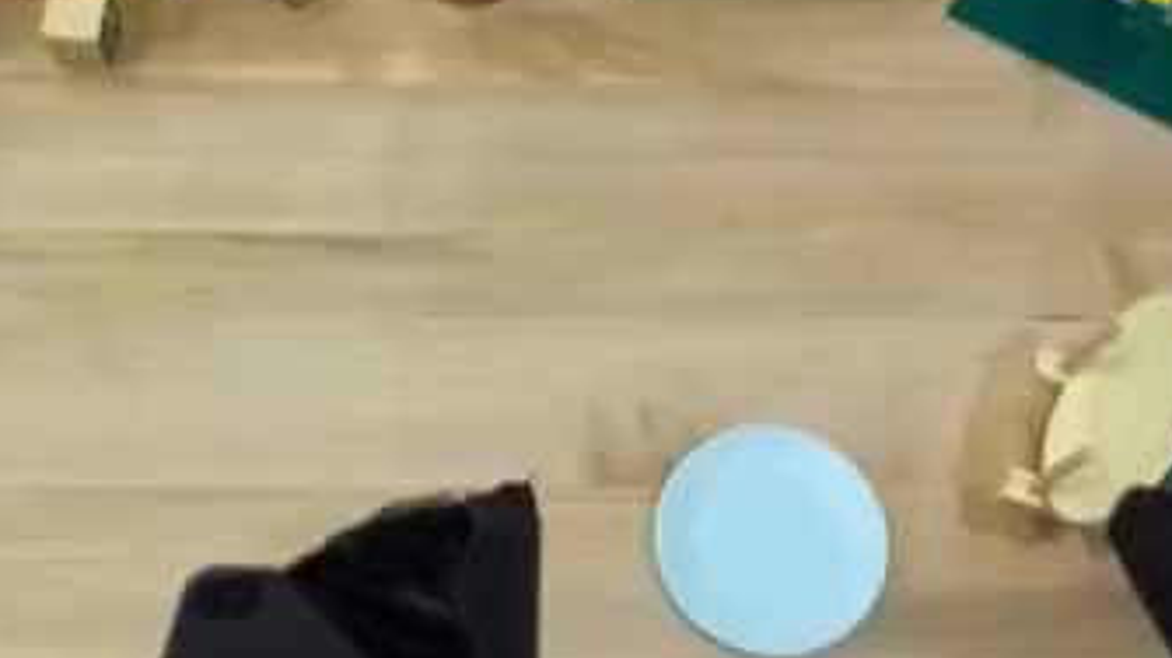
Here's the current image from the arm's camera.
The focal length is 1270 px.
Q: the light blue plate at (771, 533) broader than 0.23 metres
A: No.
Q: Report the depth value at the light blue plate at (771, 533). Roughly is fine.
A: Roughly 0.63 metres.
